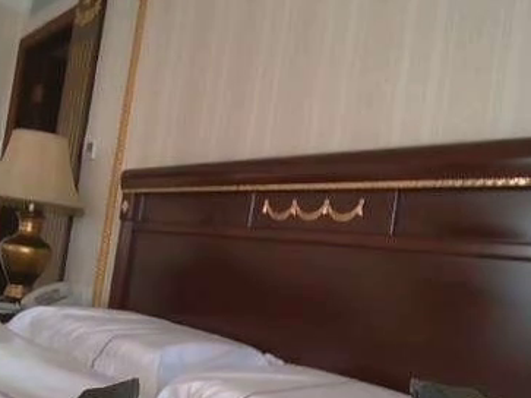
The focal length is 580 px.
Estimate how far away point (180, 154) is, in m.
2.017
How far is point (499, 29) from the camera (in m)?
1.182
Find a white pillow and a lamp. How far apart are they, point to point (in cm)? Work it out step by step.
White pillow: at (120, 343), depth ~ 137.4 cm
Lamp: at (32, 177), depth ~ 229.2 cm
Offset across the image ~ 76.6 cm
Depth offset = 229.2 - 137.4 = 91.8 cm
Straight-line distance = sqrt(offset across the image**2 + depth offset**2) = sqrt(76.6**2 + 91.8**2) = 119.6 cm
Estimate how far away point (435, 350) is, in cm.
116.5
